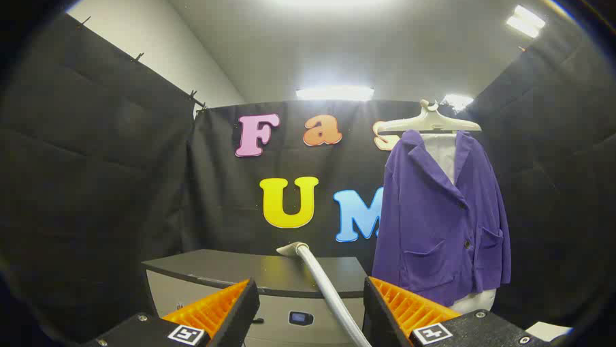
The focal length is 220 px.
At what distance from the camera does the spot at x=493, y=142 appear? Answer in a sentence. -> The spot at x=493, y=142 appears at a camera distance of 93 cm.
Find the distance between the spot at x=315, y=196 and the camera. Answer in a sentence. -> The camera is separated from the spot at x=315, y=196 by 120 cm.
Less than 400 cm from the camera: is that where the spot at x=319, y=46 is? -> yep
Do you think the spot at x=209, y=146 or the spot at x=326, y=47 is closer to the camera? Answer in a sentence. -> When the spot at x=209, y=146 and the spot at x=326, y=47 are compared by distance to the camera, the closer is the spot at x=209, y=146.
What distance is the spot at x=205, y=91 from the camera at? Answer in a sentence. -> The z-distance from the camera to the spot at x=205, y=91 is 188 cm.
